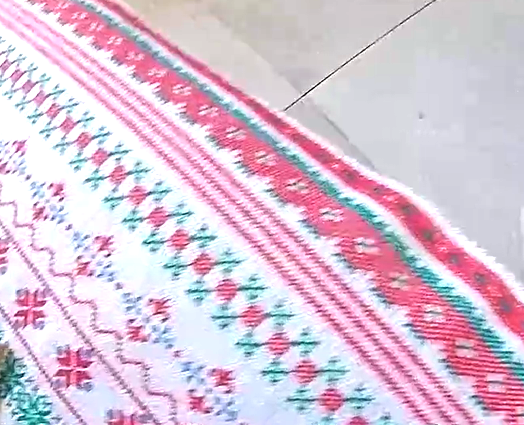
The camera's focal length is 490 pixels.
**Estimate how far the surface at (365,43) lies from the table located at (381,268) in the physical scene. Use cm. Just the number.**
37.0

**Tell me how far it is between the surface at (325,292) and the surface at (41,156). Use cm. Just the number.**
11.7

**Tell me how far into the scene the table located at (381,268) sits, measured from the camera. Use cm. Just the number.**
14.5

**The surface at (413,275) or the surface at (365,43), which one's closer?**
surface at (413,275)

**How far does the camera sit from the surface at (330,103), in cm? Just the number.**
44.7

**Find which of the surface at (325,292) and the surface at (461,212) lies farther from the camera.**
surface at (461,212)

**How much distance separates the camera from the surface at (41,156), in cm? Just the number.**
17.5

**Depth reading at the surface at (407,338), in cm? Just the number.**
13.4

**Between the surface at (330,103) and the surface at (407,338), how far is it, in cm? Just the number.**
34.2

